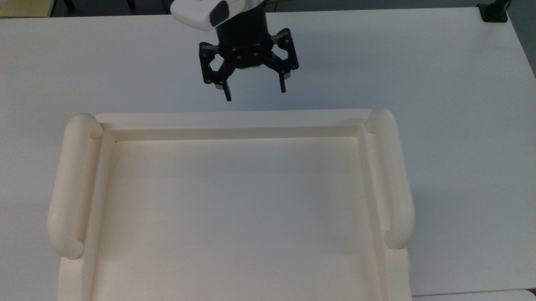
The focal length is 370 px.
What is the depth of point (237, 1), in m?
0.457
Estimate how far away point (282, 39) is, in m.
0.552
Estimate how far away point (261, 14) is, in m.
0.501
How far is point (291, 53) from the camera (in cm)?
56.3
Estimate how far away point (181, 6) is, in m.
0.451
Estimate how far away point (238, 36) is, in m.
0.507
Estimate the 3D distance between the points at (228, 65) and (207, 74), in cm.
3.8
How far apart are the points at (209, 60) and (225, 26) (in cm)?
7.2
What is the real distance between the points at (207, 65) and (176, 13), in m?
0.111
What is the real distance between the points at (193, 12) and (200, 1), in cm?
1.7
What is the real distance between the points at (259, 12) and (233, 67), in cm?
10.1
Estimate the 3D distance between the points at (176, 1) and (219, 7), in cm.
5.8
